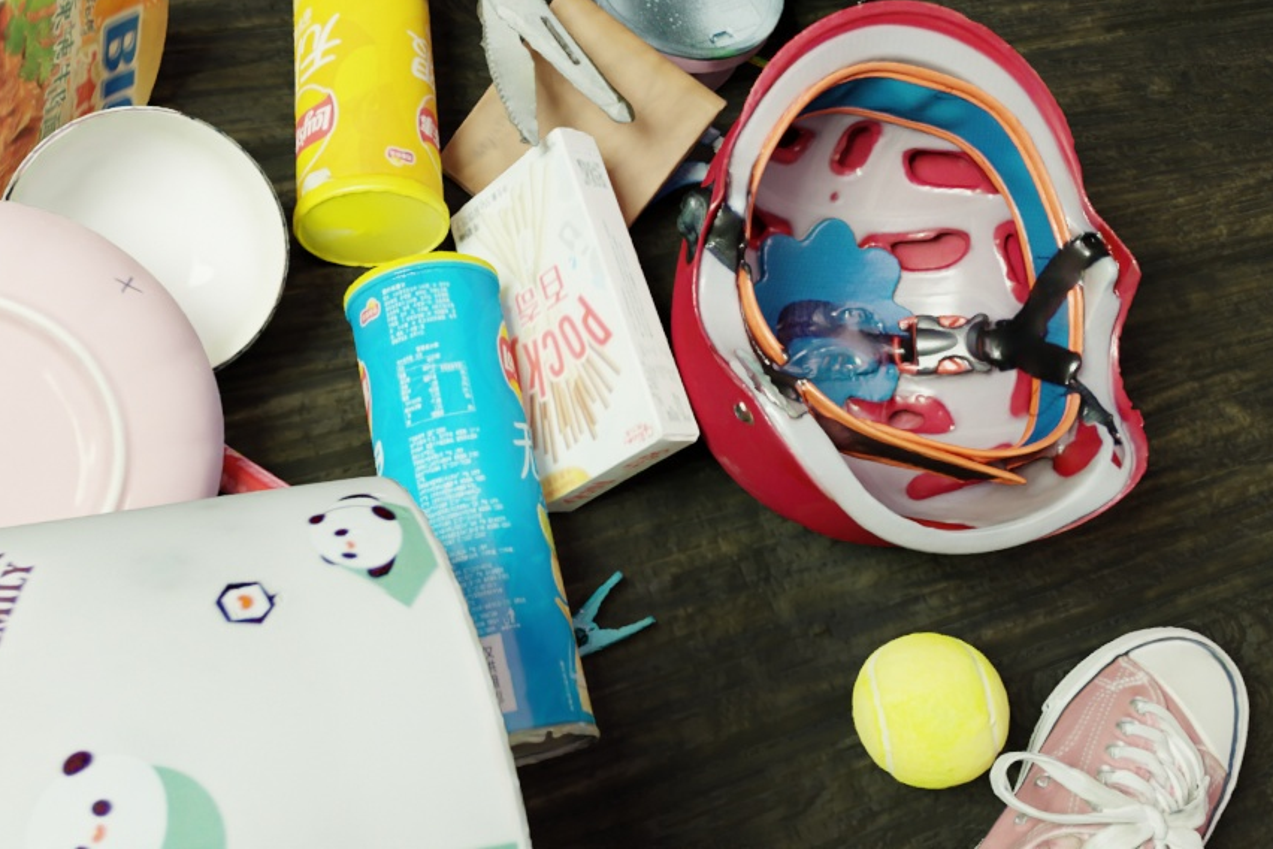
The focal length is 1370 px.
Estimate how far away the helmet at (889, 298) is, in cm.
63.0
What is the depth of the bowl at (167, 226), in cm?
58.6
